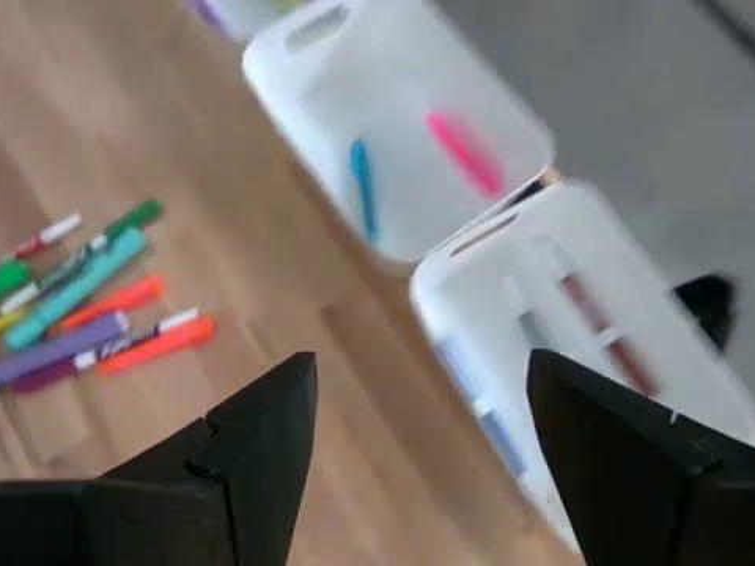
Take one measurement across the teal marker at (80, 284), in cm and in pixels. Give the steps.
Real size: about 12.2 cm
Opposite edges: (8, 348), (141, 232)
Apparent size = sqrt((141 - 8)^2 + (348 - 232)^2) = 176 px
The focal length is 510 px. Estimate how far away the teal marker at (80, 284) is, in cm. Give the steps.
Distance from the camera = focal length * real size / apparent size = 510 * 12.2 / 176 = 35.4 cm
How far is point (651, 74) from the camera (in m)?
1.465
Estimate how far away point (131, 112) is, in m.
0.423
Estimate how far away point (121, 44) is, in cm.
44.0
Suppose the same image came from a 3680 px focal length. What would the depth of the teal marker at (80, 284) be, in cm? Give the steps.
Distance from the camera = focal length * real size / apparent size = 3680 * 12.2 / 176 = 255.1 cm
